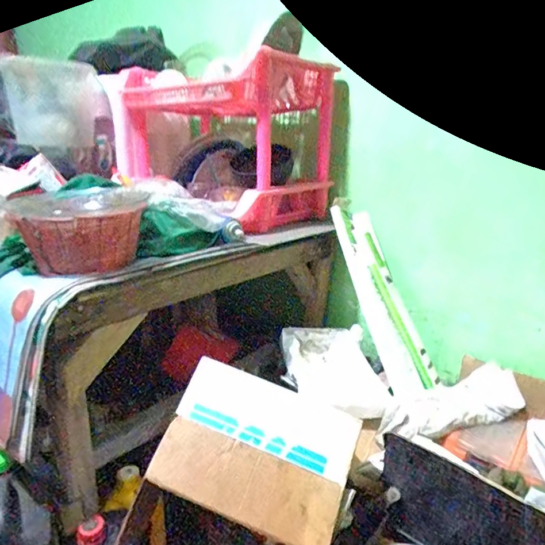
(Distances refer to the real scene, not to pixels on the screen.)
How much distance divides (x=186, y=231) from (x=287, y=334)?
0.385 m

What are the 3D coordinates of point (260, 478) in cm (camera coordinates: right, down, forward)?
(-1.6, 28.5, 58.4)

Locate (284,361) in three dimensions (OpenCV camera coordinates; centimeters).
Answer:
(2.7, 20.4, 96.1)

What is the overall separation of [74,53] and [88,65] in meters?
0.034

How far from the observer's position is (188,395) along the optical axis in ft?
2.112

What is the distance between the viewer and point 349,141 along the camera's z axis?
1009mm

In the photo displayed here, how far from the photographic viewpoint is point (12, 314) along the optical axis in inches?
23.83

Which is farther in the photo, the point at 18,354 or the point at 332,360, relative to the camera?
the point at 332,360

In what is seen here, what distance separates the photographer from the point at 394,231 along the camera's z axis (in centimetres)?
102.4

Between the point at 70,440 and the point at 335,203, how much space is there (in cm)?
69.2

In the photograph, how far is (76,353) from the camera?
60.3cm

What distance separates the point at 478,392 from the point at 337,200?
49.7 centimetres

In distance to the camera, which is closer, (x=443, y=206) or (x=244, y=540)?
(x=244, y=540)

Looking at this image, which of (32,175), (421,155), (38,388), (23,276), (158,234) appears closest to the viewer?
(38,388)

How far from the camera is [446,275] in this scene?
0.955m

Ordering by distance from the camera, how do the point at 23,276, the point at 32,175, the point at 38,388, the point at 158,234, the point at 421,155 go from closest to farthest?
the point at 38,388
the point at 23,276
the point at 158,234
the point at 32,175
the point at 421,155

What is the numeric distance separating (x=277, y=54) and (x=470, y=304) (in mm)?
659

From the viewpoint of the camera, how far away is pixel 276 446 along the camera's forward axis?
61.3 centimetres

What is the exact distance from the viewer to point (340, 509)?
58.8 centimetres

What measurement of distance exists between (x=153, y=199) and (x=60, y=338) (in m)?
0.279

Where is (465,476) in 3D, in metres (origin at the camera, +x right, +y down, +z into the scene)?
(0.308, 0.327, 0.673)

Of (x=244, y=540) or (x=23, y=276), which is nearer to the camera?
(x=23, y=276)

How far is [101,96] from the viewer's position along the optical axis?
104.2 centimetres
